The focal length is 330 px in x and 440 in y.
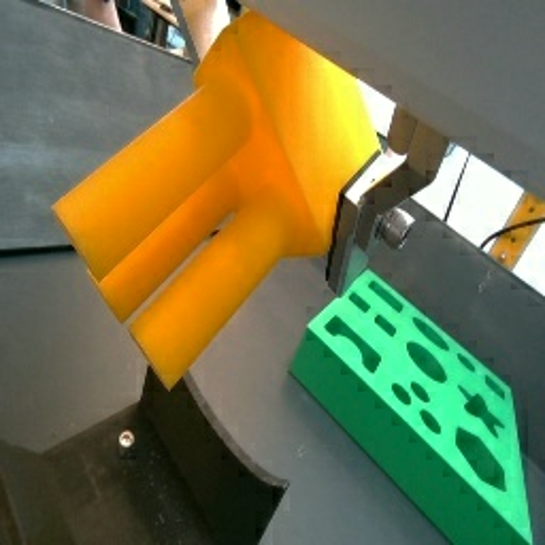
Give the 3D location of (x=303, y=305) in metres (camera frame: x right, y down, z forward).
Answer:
(0.053, 0.036, 0.479)

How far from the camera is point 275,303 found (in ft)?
1.481

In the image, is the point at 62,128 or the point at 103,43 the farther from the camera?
the point at 103,43

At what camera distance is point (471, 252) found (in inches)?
19.52

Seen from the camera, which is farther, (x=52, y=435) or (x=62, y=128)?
(x=62, y=128)

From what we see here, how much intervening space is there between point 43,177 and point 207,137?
1.023 feet

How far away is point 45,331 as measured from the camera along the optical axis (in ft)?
0.895

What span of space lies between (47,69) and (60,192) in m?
0.104

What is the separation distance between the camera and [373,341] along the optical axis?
0.384 m

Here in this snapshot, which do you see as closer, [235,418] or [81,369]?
[81,369]

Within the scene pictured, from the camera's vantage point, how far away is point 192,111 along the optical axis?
0.104 metres

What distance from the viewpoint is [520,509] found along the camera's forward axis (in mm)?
290

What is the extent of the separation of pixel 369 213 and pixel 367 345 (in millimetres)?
285

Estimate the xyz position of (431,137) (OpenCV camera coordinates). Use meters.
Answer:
(0.045, -0.028, 0.091)

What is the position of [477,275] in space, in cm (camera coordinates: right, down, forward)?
(31.5, 0.4, 49.1)

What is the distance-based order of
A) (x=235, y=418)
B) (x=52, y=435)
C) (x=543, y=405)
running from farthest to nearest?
(x=543, y=405) → (x=235, y=418) → (x=52, y=435)

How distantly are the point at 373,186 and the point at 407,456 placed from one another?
0.887 feet

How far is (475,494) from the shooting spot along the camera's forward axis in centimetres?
28.3

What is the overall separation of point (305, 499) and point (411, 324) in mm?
269

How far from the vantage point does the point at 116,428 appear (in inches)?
9.25

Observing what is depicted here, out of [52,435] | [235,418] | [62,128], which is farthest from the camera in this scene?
[62,128]

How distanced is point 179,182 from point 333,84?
6.1 cm

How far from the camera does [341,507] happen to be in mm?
279
